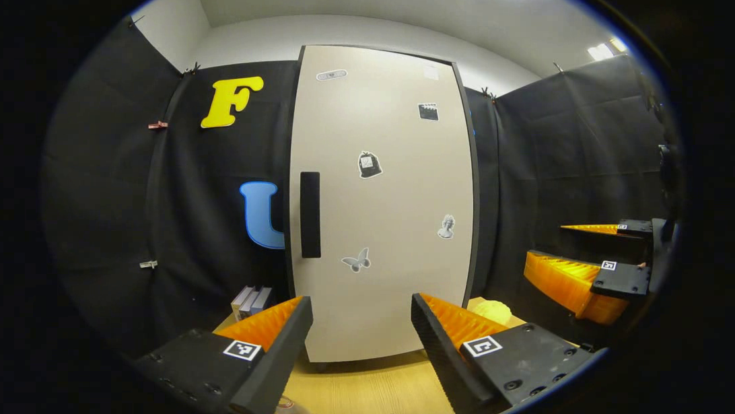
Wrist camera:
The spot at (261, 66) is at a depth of 76.9 centimeters.
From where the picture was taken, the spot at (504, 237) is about 95.9 centimeters away.
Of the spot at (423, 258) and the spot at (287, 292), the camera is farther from the spot at (287, 292).
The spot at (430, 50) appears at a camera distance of 96.6 centimeters.
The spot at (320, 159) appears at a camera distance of 36.7 centimeters.
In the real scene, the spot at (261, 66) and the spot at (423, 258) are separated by 117.9 centimeters, point to point.
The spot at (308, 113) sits 36.3 centimeters from the camera.
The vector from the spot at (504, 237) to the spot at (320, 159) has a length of 103.8 centimeters.
